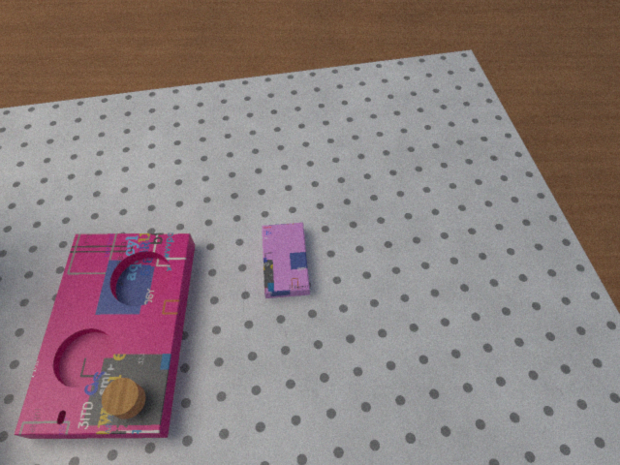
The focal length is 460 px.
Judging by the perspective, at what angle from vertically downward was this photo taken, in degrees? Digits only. 31
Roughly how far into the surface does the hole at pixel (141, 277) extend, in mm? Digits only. 10
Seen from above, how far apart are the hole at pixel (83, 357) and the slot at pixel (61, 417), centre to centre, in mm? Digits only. 36
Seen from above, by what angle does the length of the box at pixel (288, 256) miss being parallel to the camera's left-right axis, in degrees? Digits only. 85
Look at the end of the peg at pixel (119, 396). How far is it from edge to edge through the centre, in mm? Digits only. 21
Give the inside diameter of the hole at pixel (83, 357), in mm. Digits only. 37
